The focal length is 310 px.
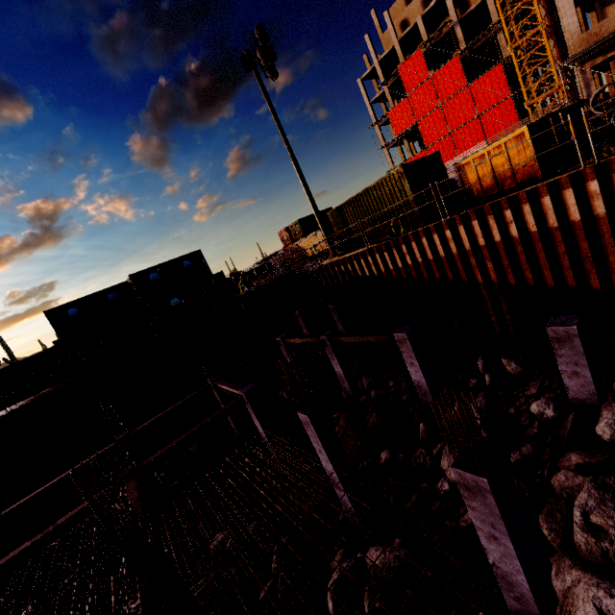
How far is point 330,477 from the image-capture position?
31.7 ft

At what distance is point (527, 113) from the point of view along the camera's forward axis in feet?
126

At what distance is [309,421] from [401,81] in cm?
5900

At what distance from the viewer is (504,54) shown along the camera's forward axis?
3706 cm

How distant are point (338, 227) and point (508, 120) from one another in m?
36.4

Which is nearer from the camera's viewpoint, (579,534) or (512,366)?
(579,534)

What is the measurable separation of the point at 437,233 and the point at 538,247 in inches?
126

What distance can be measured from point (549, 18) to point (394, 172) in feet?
95.9

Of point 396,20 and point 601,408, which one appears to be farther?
point 396,20

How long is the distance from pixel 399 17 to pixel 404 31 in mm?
2009

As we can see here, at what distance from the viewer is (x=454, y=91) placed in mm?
41250

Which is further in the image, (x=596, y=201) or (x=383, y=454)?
(x=383, y=454)

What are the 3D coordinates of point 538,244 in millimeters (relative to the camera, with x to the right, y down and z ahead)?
(6934, -1889, 9227)

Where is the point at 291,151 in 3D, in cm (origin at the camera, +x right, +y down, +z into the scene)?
(-84, -832, 1638)

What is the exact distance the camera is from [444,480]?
9352 mm

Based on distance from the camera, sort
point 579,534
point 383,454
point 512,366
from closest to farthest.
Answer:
point 579,534 < point 512,366 < point 383,454

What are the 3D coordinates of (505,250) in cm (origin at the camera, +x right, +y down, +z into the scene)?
(644, -186, 998)

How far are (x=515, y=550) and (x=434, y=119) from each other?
52.5 metres

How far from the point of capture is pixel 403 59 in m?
45.8

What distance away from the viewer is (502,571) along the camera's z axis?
535 cm

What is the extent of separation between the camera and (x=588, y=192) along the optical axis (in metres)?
8.02

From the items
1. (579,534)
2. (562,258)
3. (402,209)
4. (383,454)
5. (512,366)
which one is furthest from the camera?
(402,209)

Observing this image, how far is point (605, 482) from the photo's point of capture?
19.6ft
